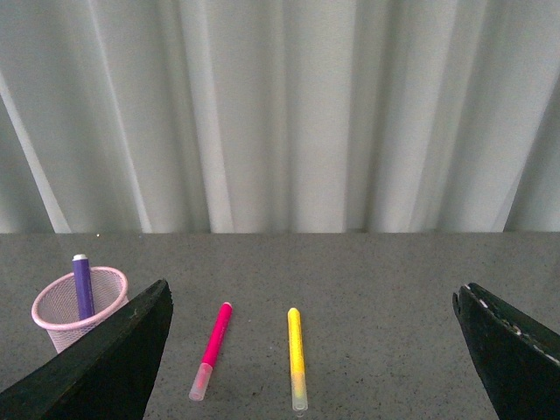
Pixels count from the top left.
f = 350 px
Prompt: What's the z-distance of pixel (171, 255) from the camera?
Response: Looks like 0.589 m.

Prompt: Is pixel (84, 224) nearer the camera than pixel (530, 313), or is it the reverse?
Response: The nearer one is pixel (530, 313).

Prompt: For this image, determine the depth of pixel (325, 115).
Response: Close to 0.546 m.

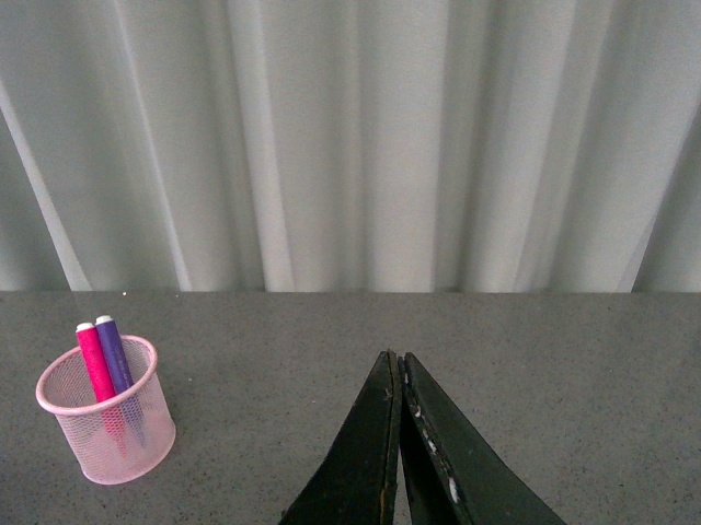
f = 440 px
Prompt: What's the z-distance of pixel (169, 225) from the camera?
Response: Looks like 0.591 m.

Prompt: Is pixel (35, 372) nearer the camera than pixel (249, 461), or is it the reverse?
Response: The nearer one is pixel (249, 461).

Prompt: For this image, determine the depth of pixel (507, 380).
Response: Close to 0.482 m.

